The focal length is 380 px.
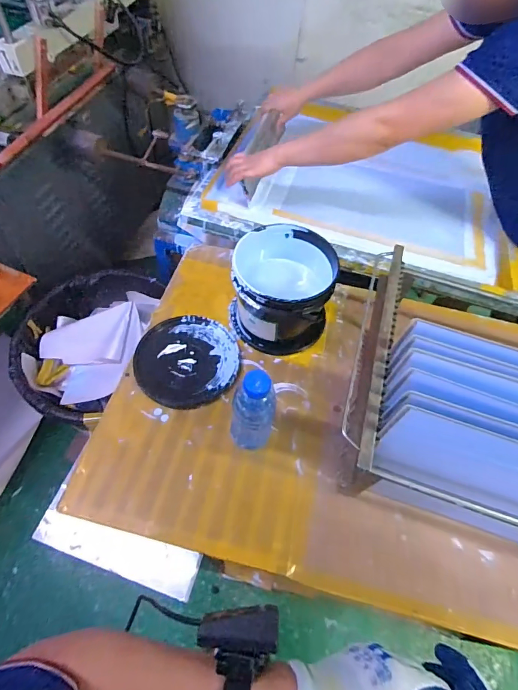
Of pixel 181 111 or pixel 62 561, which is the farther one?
pixel 62 561

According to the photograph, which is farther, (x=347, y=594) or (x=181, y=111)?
(x=181, y=111)

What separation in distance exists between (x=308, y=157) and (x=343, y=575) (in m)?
0.839

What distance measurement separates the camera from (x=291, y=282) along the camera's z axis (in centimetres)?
82.3

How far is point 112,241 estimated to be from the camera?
1.702 meters

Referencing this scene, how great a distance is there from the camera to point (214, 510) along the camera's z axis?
661 mm

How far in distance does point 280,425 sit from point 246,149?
76.9 centimetres

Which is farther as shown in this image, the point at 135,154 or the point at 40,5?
the point at 135,154

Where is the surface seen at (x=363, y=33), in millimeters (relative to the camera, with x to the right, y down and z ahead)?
(447, -1325, 1542)

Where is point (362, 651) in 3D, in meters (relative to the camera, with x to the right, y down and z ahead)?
(0.094, 0.278, 0.372)

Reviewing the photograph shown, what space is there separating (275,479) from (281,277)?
403mm

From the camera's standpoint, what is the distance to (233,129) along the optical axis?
1176 millimetres

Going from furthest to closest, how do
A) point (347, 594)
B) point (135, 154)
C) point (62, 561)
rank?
point (135, 154) → point (62, 561) → point (347, 594)

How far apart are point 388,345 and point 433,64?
36.21 inches

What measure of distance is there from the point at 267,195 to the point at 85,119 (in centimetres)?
64.2

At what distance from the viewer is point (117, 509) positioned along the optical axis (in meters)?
0.641

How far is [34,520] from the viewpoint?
1346 millimetres

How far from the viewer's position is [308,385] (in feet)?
2.610

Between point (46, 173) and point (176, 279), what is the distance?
709 millimetres

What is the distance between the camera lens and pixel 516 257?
1.021m

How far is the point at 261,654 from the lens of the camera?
353 millimetres

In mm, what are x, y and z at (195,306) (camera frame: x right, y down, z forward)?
(-152, -96, 914)

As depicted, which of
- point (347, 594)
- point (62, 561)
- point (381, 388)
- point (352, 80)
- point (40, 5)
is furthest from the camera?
point (62, 561)
